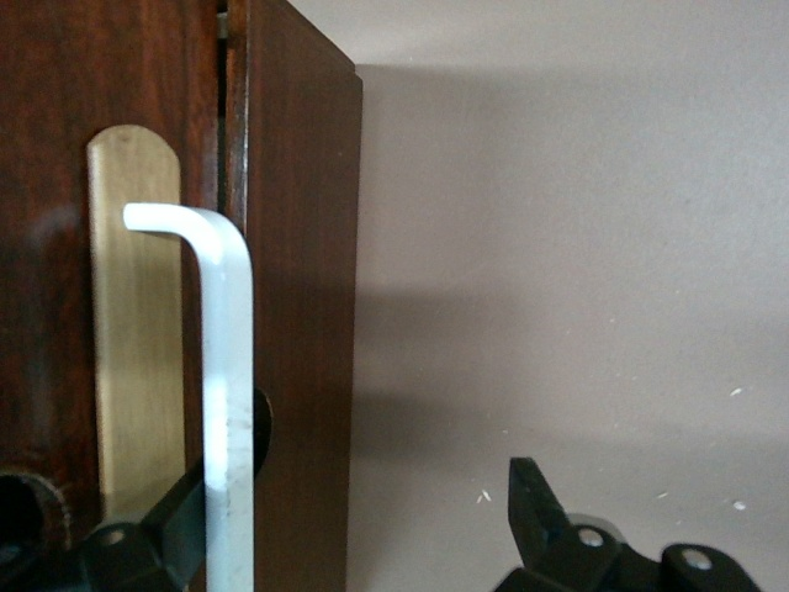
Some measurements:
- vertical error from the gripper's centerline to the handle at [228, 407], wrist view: 37 mm up.
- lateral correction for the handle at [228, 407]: Left.
